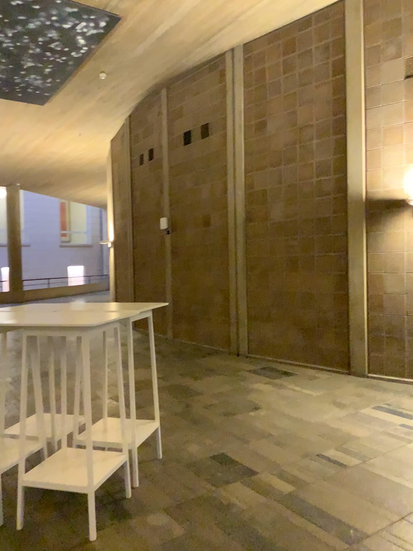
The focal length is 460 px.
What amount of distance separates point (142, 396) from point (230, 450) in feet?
4.71

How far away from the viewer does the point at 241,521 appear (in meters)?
2.62

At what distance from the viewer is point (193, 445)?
3672 mm

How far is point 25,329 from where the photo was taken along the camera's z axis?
2779mm

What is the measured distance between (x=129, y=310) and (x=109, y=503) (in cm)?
120

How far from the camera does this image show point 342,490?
2.92 m

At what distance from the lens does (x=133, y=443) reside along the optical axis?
3.06 meters

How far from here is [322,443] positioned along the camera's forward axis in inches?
144

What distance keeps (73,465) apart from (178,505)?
27.0 inches

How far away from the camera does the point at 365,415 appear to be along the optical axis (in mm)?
4266

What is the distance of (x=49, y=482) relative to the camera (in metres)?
2.53

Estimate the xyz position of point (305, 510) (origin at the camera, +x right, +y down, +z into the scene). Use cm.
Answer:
(59, 142, 271)

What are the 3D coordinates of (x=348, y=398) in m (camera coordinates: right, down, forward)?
(1.47, 1.32, 4.70)

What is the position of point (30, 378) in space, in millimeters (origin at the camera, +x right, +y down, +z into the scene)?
(-1261, 786, 3287)

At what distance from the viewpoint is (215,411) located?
4457 millimetres
